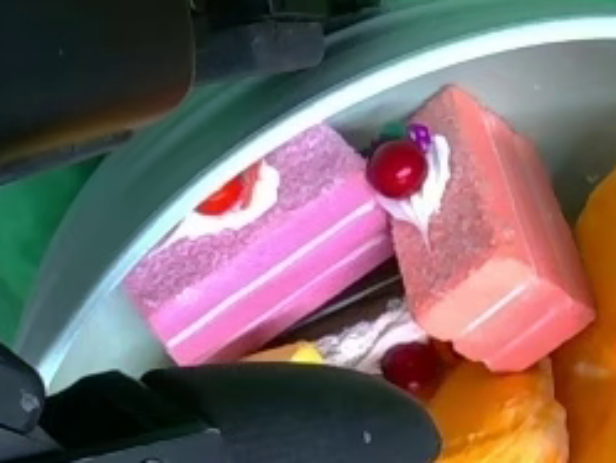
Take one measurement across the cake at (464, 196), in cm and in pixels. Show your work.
Physical size ≈ 6.3 cm
Edges: (432, 98), (522, 368)
Apparent size = √((522 - 432)² + (368 - 98)²) = 285 px
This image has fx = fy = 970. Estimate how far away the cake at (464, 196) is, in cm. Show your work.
Depth = focal length · physical size / apparent size = 970 · 6.3 / 285 = 21.4 cm
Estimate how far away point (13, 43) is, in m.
0.08
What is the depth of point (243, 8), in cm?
14.2
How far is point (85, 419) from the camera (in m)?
0.14
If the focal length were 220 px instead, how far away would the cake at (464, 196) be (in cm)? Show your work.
Depth = focal length · physical size / apparent size = 220 · 6.3 / 285 = 4.9 cm
